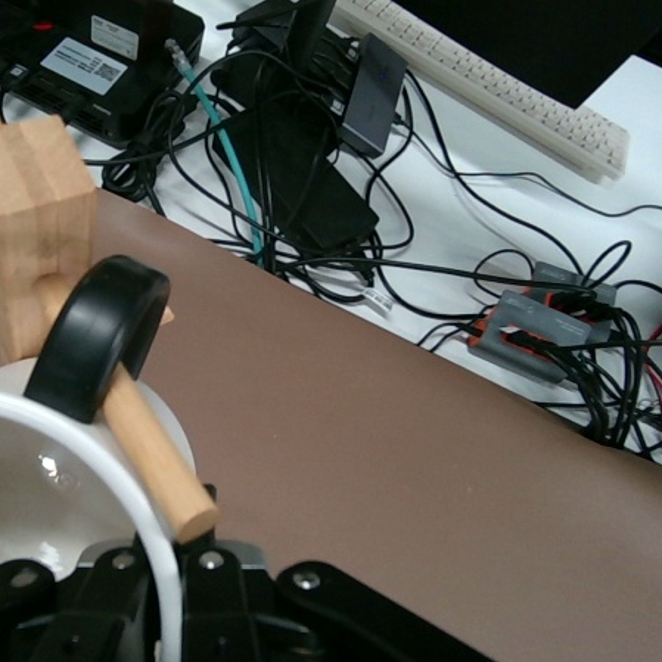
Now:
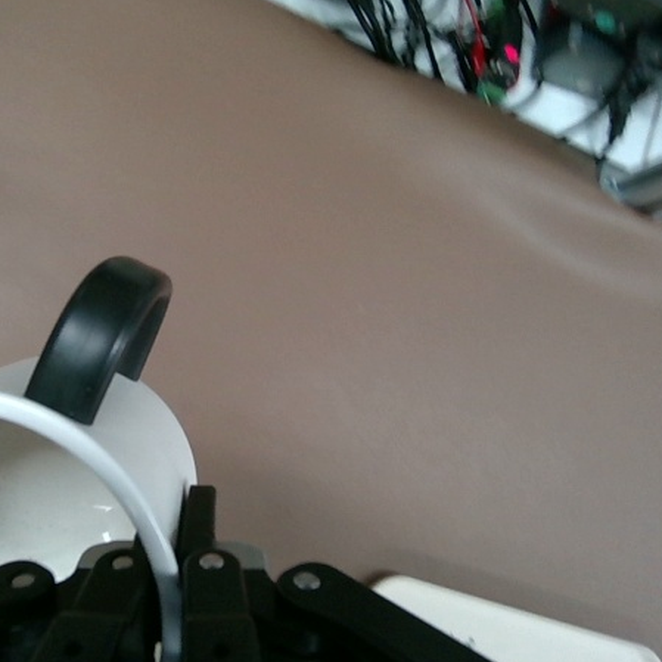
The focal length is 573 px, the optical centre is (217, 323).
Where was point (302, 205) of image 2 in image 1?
[557, 606]
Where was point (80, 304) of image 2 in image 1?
moved
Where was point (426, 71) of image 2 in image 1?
[638, 452]
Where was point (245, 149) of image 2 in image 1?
[489, 538]
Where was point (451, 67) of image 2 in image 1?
[659, 447]
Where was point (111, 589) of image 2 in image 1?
on the gripper
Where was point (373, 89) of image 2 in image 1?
[597, 472]
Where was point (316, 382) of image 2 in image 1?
out of view
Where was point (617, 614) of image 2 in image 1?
out of view
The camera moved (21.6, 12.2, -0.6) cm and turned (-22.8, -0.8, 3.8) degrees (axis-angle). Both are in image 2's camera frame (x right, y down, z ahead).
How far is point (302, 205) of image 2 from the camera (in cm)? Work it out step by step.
Same point in image 1: (557, 606)
Lens distortion: small
Corrected for the turn = (557, 606) rotated by (22.8, 0.8, -3.8) degrees = (544, 339)
Shift in x = 544 - 302 = 242 px
Pixels from centre = 544 - 217 = 327 px
Depth = (focal length × move right - pixels from centre × move ahead) / shift = (573 × 21.6 - 327 × (-0.6)) / 242 = (12376.8 - (-196.2)) / 242 = 12573 / 242 = 52.0 cm
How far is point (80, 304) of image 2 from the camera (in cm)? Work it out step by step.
Same point in image 1: it moved, so can't triangulate
Estimated depth ≈ 12.5 cm
